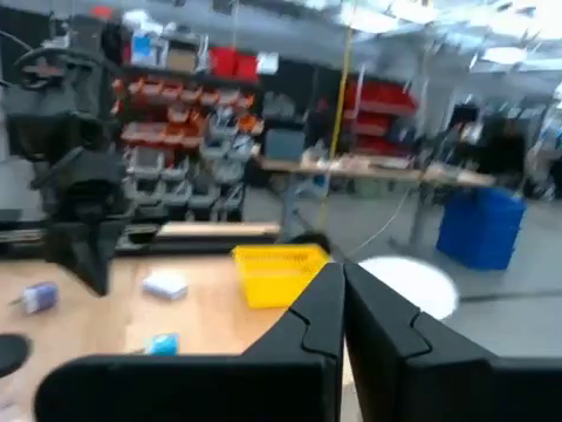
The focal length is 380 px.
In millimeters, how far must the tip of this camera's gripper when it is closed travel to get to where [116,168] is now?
365

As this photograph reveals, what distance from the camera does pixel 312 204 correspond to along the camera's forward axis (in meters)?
4.20

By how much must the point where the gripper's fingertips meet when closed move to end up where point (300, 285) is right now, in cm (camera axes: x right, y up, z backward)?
(1.4, -9.6, -47.8)

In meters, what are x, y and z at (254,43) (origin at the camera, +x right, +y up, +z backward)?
(-0.288, 1.867, -4.267)

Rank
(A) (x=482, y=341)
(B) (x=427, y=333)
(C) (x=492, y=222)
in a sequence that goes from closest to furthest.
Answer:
(B) (x=427, y=333)
(A) (x=482, y=341)
(C) (x=492, y=222)

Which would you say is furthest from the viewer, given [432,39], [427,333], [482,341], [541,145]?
[541,145]

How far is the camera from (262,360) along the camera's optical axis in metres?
0.04

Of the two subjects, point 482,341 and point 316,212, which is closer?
point 482,341

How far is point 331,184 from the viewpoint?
466.4 centimetres

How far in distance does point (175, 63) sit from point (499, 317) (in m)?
2.49

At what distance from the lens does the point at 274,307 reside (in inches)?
23.04

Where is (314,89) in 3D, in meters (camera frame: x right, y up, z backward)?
(0.401, 1.430, -4.468)

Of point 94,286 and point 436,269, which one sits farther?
point 436,269

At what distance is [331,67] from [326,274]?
4665 millimetres

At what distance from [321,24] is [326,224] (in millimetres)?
2382

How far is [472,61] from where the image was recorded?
14.825 ft

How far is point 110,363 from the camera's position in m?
0.04

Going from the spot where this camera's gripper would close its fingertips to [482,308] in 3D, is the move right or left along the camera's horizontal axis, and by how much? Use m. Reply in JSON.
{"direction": "right", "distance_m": 1.297}

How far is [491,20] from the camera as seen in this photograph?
4.37 meters

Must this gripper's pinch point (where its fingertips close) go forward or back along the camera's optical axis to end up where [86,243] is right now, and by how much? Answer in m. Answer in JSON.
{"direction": "forward", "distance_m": 0.296}

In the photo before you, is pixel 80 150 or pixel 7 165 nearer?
pixel 80 150

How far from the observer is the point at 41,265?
0.64m

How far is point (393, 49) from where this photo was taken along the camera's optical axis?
14.629ft

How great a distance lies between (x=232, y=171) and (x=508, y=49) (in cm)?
413.3

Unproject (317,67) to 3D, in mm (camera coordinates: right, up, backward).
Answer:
(434, 1661, -4377)

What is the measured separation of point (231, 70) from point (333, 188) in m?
2.63

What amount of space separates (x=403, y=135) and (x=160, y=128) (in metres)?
3.40
